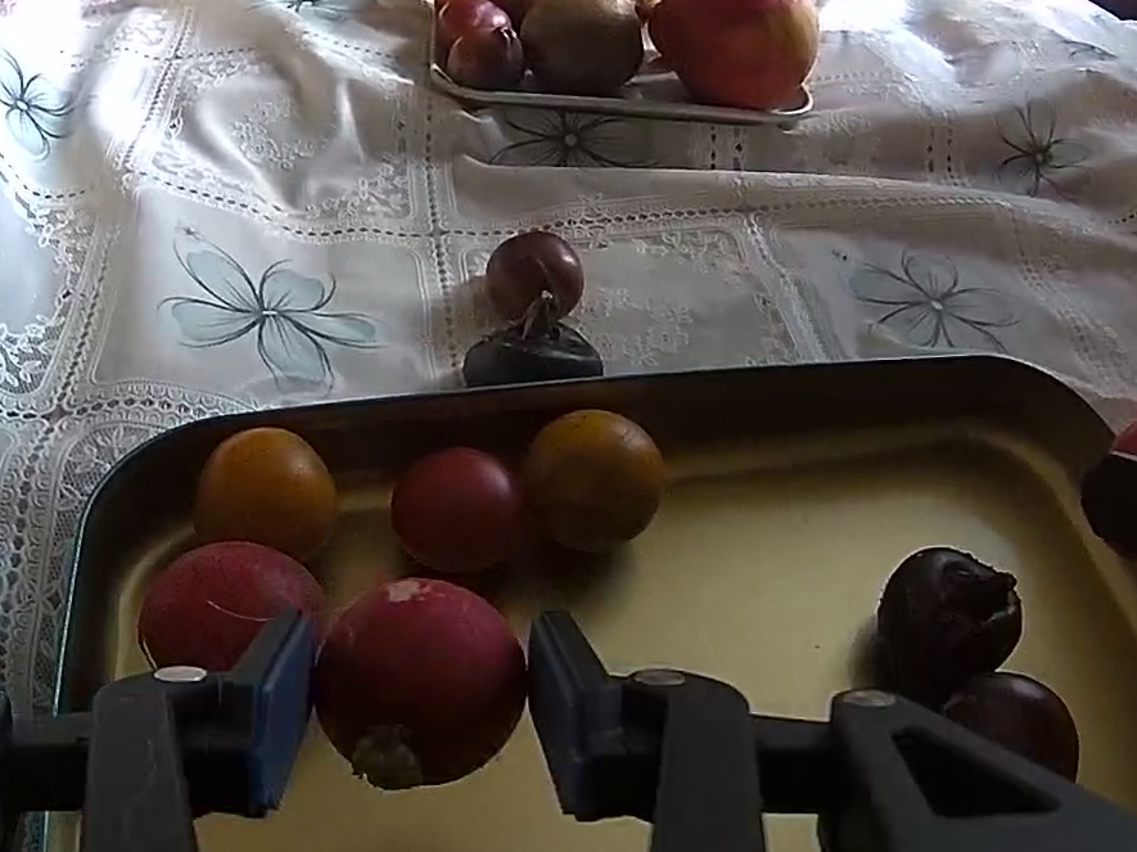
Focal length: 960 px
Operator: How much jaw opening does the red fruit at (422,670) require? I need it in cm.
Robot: 3.3cm
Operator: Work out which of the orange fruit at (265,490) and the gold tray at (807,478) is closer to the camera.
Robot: The orange fruit
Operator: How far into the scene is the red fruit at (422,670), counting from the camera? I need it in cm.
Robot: 13.8cm
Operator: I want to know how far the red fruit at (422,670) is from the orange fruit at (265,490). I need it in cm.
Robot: 11.2cm
